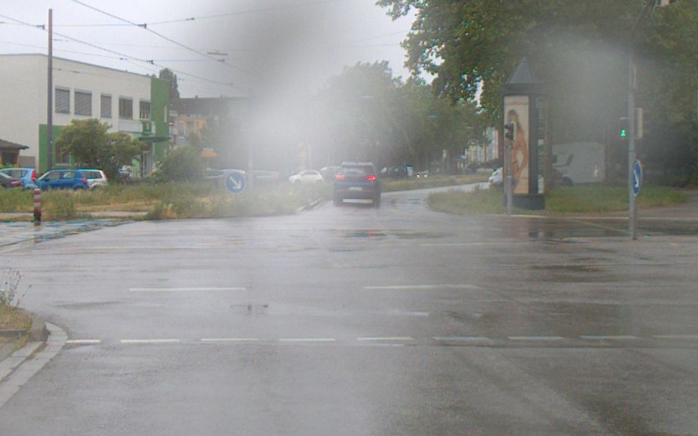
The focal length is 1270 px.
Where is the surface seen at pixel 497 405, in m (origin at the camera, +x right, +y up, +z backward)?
(0.94, -1.14, -8.35)

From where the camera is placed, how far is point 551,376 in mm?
9486

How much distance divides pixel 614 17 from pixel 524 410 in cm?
4553

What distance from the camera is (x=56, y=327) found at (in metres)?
11.5

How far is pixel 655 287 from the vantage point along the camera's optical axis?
16.3 m

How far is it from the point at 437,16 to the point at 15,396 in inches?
1813

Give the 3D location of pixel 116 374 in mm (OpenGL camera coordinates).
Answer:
(-1691, -1088, -9198)

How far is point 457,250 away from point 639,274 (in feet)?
13.0

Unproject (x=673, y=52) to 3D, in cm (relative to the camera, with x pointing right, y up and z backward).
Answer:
(1353, 665, -5455)

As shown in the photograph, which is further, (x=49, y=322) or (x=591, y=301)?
(x=591, y=301)

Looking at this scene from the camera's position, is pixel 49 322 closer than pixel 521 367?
No

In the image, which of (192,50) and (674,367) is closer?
(674,367)

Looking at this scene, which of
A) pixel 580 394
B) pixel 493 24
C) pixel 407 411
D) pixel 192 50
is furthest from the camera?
pixel 493 24

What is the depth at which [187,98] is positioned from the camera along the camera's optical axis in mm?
35591

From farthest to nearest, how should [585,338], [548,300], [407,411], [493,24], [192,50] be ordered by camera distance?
[493,24] → [192,50] → [548,300] → [585,338] → [407,411]

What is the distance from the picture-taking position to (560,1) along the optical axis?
162 feet

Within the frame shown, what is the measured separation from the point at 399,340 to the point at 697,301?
514cm

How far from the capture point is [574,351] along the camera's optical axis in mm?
10816

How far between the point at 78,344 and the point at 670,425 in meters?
4.97

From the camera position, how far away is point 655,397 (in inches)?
339

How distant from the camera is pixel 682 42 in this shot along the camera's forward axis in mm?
52185

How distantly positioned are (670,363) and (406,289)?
566 centimetres

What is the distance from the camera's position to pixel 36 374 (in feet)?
30.1
